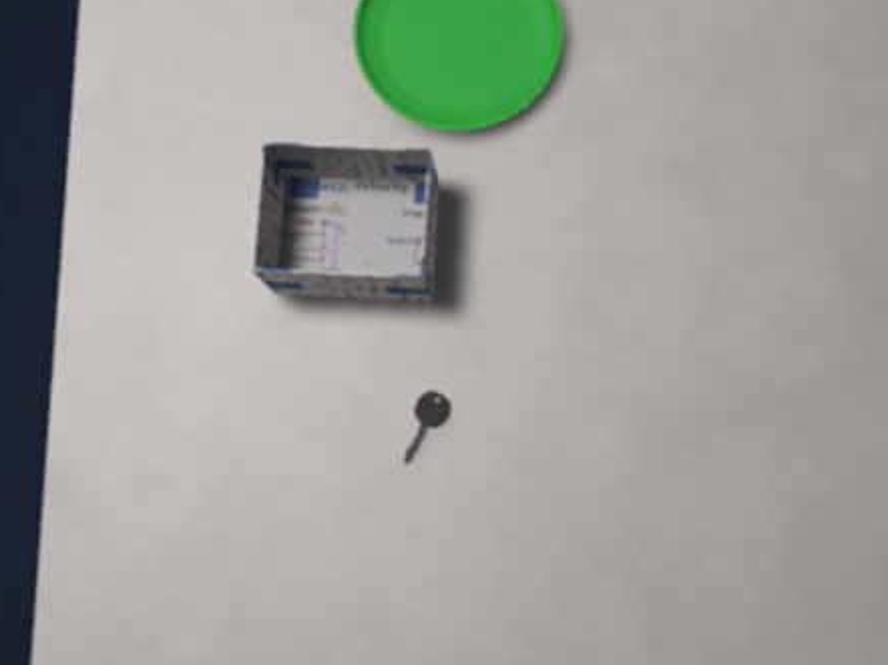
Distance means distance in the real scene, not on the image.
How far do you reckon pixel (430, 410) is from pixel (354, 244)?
About 0.14 meters.
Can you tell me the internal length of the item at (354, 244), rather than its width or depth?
About 0.11 meters.
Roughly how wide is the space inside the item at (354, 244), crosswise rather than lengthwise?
About 0.09 meters.
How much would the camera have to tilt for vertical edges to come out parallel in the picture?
About 78 degrees.
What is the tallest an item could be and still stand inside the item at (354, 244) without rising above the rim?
About 0.07 meters.
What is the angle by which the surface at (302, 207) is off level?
About 0 degrees.
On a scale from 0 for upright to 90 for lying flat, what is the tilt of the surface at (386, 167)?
About 0 degrees.
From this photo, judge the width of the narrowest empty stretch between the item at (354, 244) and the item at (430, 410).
About 0.07 meters.
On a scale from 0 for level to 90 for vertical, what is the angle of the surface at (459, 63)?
About 0 degrees.
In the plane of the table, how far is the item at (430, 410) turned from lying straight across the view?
About 63 degrees.
